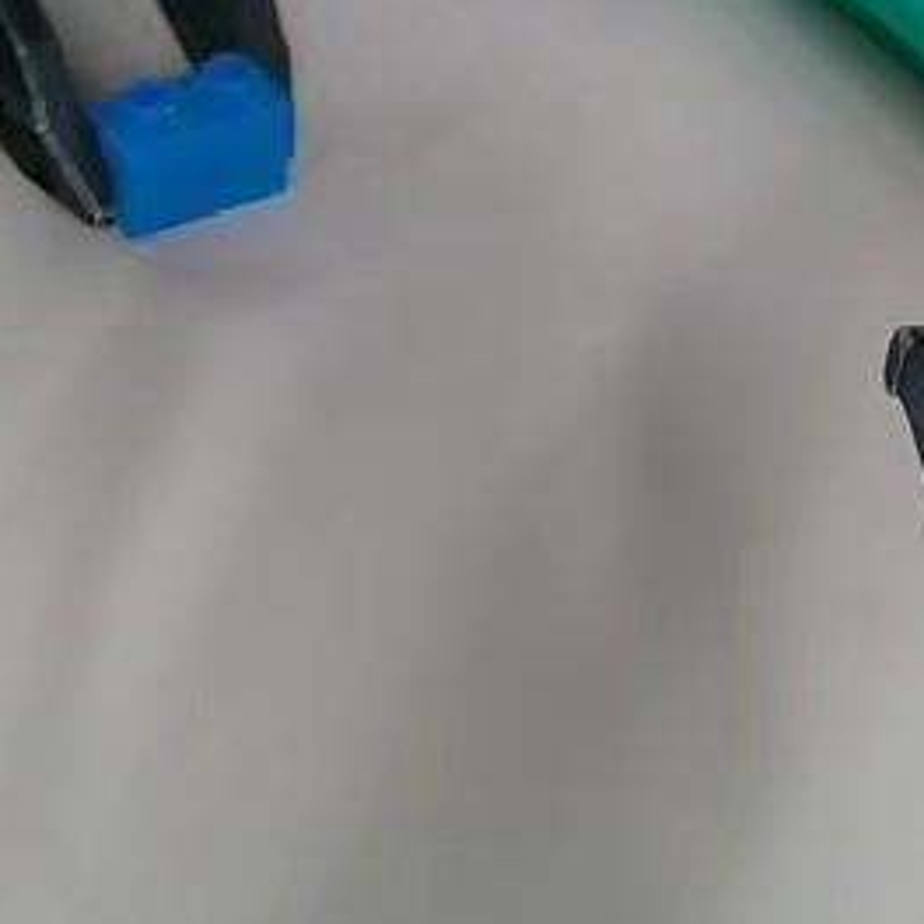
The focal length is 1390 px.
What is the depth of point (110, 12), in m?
0.280
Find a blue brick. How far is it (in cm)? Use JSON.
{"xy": [197, 145], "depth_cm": 22.8}
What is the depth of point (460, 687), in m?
0.185
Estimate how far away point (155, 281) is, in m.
0.235
